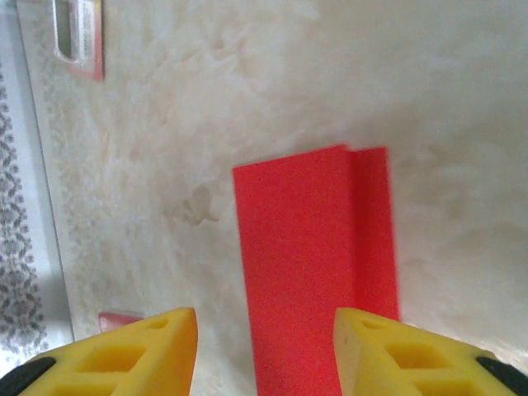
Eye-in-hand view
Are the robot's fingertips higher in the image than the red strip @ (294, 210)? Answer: No.
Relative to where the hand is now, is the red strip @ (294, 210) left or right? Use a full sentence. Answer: To reach the red strip @ (294, 210), the hand has to go right.
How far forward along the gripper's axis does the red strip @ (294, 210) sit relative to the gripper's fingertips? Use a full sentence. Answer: The fingertips would come level with the red strip @ (294, 210) after a forward move of 7.2 cm.
